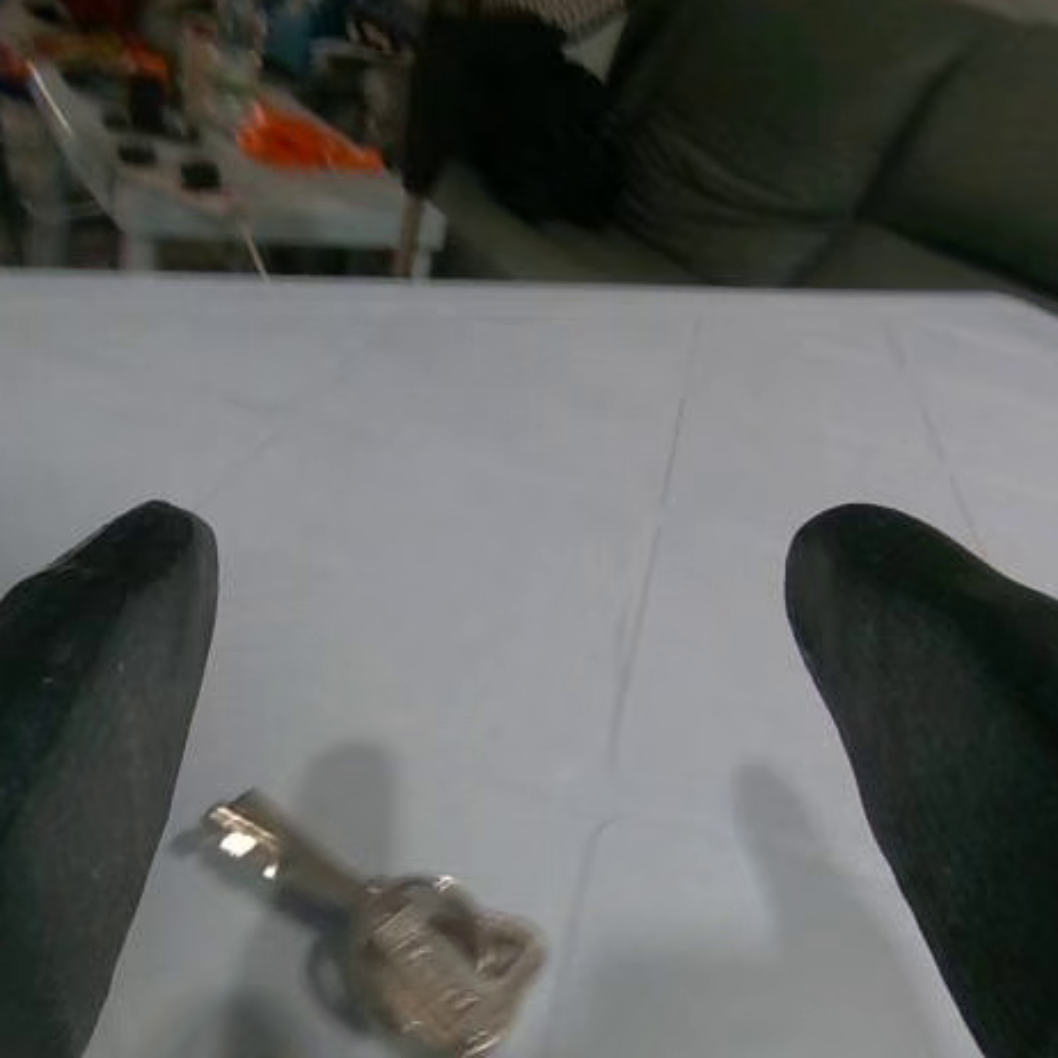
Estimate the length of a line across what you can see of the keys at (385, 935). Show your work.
True span ~ 5.9 cm
Edges: (205, 829), (516, 1013)
Span in pixels = sqrt((516 - 205)**2 + (1013 - 829)**2) = 361 px
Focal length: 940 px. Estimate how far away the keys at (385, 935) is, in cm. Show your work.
Distance = focal length * true span / span in pixels = 940 * 5.9 / 361 = 15.4 cm
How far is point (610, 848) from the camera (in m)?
0.177
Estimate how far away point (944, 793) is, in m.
0.075
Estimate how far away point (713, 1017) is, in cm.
15.2
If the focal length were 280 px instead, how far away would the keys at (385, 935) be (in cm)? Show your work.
Distance = focal length * true span / span in pixels = 280 * 5.9 / 361 = 4.6 cm
